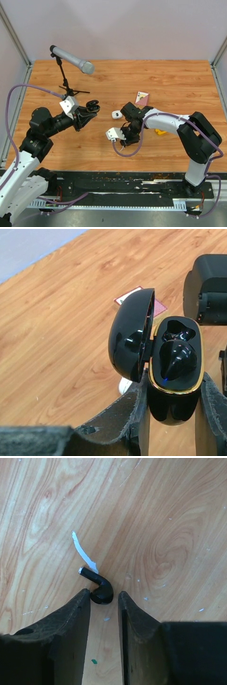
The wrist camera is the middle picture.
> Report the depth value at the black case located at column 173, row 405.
Roughly 104mm
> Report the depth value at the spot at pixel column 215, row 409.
Roughly 89mm
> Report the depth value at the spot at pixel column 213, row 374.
Roughly 433mm
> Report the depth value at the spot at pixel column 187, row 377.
Roughly 104mm
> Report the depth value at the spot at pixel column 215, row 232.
Roughly 689mm
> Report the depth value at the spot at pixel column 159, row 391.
Roughly 102mm
